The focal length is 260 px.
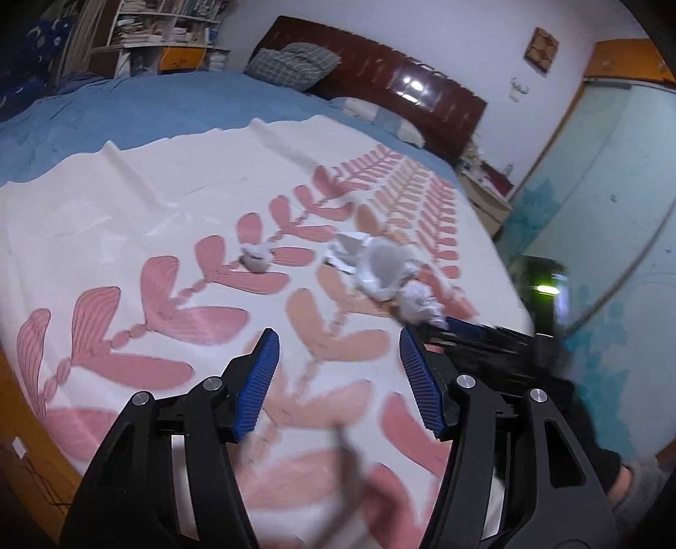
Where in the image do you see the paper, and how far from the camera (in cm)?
(420, 304), 26.0 cm

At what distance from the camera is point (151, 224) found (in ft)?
0.73

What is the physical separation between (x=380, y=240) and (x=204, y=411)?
0.26 m

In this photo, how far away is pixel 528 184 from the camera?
63.36 inches

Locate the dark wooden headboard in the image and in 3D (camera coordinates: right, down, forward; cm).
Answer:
(402, 88), at (45.9, -131.4, 148.5)

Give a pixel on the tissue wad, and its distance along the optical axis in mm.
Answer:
(255, 260), 261 mm

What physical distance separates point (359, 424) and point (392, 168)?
781 millimetres

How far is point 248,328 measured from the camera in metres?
0.20

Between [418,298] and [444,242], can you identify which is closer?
[418,298]

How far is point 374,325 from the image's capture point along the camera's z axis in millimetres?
253

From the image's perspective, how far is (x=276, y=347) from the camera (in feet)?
0.38

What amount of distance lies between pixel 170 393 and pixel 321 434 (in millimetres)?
98

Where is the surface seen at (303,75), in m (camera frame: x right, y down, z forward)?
(-0.215, -1.254, 1.305)

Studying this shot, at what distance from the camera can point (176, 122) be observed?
45.3cm

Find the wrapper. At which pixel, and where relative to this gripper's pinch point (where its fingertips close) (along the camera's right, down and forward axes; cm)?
(375, 263), offset (4.3, -4.5, 16.4)

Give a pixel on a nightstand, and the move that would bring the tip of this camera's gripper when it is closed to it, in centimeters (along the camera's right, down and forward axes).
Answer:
(485, 194), offset (103.7, -57.8, 143.2)

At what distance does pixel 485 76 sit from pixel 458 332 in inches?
85.47

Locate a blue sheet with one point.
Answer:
(126,110)

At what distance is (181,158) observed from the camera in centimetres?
34.4

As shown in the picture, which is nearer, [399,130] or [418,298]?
[418,298]

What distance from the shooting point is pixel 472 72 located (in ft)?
4.38

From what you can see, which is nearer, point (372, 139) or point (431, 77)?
point (372, 139)

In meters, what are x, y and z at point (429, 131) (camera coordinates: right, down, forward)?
(0.655, -0.998, 1.581)
